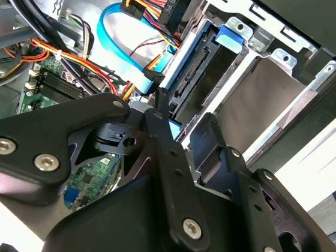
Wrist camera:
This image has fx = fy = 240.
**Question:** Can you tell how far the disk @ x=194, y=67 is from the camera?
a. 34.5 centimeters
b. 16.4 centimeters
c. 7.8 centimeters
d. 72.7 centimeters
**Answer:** b

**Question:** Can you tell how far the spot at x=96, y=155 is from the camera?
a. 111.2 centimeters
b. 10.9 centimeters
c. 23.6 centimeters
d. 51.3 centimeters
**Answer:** b

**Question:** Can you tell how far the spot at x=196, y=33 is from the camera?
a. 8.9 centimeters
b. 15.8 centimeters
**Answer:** b

